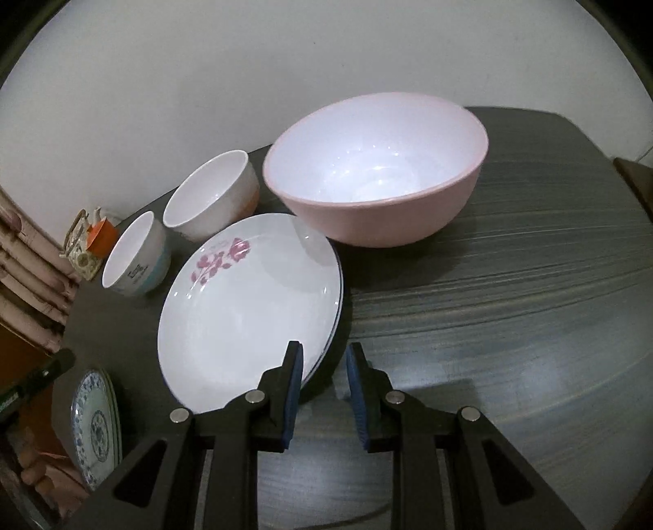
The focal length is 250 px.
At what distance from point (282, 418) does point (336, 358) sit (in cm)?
9.4

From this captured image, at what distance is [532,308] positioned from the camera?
0.13 m

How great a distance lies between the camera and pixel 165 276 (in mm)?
280

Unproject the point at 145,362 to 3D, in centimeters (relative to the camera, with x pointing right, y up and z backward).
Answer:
(-20.2, -9.1, -22.0)

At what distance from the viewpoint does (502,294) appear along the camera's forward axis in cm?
14.2

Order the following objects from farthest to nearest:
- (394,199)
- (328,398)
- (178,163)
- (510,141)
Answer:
(178,163) > (510,141) > (328,398) > (394,199)

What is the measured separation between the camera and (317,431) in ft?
0.46

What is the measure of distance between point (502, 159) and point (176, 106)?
0.47 m

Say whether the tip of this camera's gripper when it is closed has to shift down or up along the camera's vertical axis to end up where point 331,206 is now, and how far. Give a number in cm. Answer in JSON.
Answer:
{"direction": "up", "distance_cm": 7.1}

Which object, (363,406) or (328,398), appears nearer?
(363,406)

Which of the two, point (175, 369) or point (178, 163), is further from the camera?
point (178, 163)

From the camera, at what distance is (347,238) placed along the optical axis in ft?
0.47

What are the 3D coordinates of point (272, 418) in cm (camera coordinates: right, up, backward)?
(-1.7, -4.4, -7.1)

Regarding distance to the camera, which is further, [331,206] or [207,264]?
[207,264]

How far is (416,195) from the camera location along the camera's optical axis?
0.10 metres

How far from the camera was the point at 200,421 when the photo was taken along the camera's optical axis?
0.214 ft

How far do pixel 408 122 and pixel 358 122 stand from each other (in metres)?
0.04

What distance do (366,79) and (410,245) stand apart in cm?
25.9

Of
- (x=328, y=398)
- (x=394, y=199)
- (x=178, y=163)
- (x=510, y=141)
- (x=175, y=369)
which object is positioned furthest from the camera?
(x=178, y=163)

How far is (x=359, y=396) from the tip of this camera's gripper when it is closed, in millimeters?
46

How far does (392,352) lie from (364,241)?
72 millimetres

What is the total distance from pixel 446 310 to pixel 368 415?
0.356 ft

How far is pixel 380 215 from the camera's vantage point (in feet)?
0.36

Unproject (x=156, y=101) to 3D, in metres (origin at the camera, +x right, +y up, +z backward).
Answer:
(-0.276, 0.297, -0.261)

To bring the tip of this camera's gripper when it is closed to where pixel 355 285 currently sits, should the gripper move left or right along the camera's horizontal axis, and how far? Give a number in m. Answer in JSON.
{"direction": "right", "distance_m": 0.022}

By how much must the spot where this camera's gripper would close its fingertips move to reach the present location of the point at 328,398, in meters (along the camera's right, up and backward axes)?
(0.002, -0.039, -0.020)

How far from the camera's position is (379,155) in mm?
196
